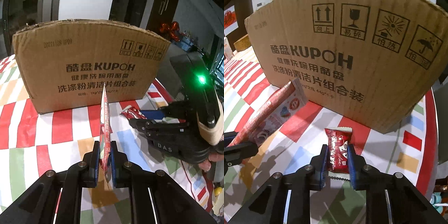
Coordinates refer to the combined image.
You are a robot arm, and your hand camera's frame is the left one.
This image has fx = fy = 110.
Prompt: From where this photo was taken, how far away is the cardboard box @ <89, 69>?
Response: It's about 13.4 centimetres away.

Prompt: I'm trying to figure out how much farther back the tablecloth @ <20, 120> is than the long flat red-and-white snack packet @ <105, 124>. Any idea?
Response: About 3.8 centimetres.

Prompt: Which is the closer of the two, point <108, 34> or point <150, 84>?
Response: Point <108, 34>, it seems.

